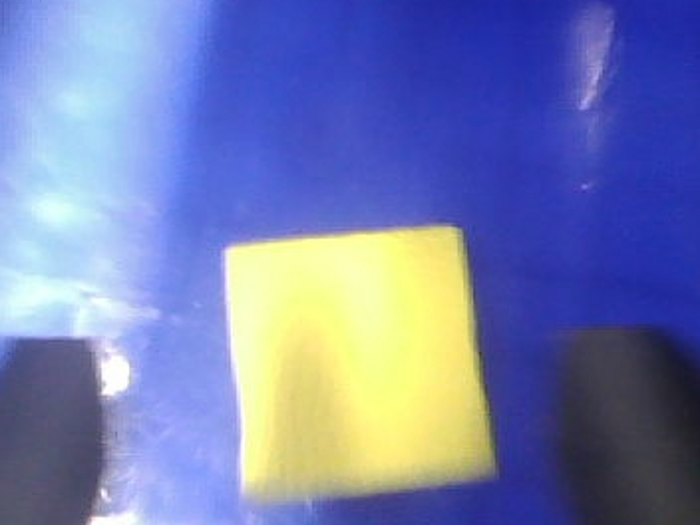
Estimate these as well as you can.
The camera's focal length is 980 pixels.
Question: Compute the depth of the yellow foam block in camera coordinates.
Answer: about 236 mm

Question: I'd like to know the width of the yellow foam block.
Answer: about 58 mm

